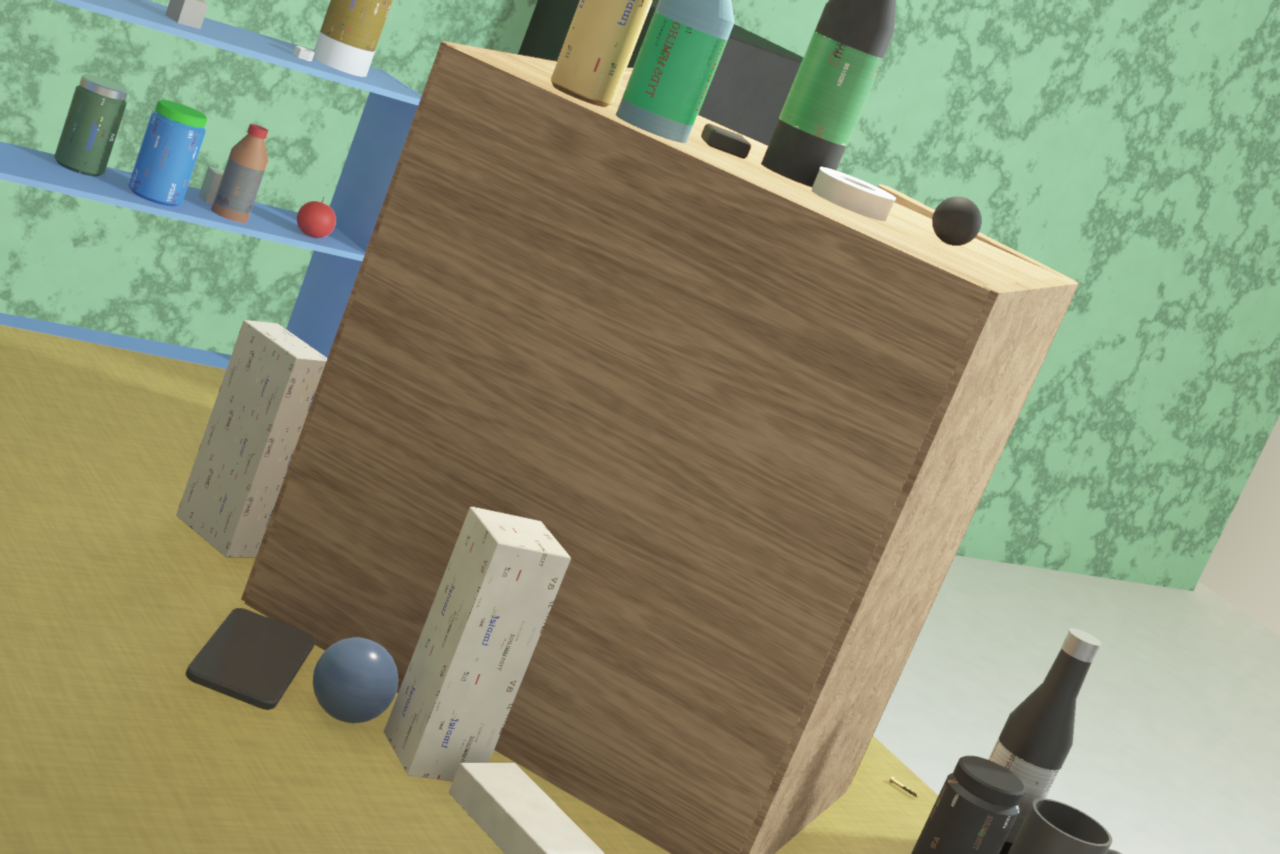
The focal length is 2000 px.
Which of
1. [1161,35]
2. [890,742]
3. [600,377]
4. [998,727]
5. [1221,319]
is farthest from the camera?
[1221,319]

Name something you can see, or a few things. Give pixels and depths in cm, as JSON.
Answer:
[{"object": "plug", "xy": [726, 141], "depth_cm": 161.6}]

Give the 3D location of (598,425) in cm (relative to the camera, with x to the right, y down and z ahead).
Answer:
(-3.2, -0.1, 156.5)

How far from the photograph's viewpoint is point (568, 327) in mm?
1567

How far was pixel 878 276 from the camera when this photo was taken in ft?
4.80

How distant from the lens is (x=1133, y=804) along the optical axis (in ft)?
14.88

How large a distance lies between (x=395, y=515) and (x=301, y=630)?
13.9 cm

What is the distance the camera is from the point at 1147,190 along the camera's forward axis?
5.78 m

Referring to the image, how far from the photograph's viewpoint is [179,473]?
6.365 feet

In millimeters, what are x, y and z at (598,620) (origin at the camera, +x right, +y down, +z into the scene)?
(-33, 153, 1580)

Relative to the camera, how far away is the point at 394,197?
1.62 m

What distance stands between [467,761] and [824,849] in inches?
13.34

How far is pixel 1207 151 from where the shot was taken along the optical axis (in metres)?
5.85

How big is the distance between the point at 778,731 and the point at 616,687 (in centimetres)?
13.7

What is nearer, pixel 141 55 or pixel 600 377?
pixel 600 377

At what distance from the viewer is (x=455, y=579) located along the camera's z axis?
1.53m

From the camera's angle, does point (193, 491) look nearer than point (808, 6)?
Yes

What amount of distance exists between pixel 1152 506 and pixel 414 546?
5.14 metres
